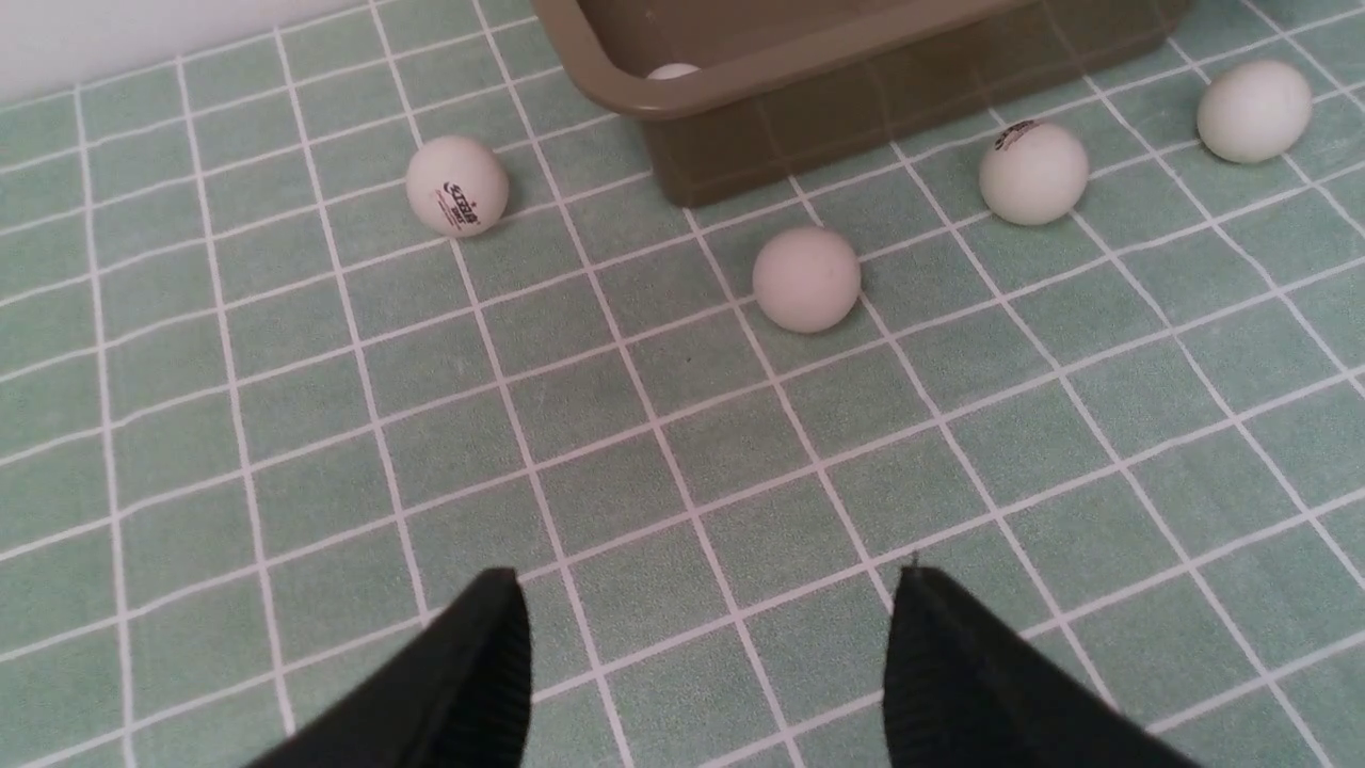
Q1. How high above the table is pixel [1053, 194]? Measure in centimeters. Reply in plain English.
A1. It's 2.4 cm up.

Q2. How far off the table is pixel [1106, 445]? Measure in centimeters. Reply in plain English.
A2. It's 0.0 cm up.

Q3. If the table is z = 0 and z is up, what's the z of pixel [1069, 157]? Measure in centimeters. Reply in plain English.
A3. It's 3.2 cm up.

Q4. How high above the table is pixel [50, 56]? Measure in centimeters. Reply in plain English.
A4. Its height is 1.5 cm.

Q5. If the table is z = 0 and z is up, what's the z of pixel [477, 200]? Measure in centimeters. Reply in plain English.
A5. It's 2.6 cm up.

